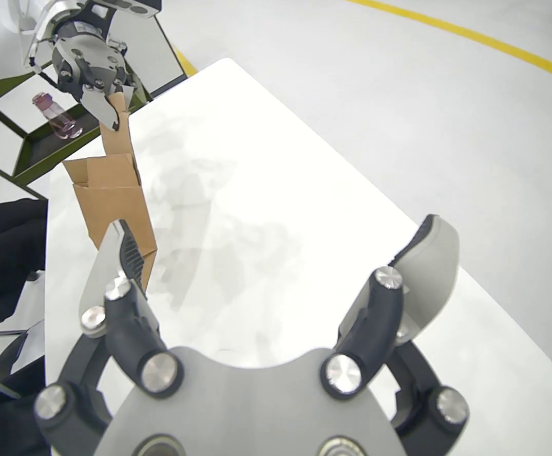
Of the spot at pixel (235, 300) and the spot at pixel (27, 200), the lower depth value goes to the spot at pixel (235, 300).
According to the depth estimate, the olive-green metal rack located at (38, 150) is 86.1 centimeters from the camera.
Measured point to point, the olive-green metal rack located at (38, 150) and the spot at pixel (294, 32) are 178.2 centimeters apart.
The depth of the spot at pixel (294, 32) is 165.4 centimeters.
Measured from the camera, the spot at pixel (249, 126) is 48.3 centimeters away.
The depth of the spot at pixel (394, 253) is 32.4 centimeters.
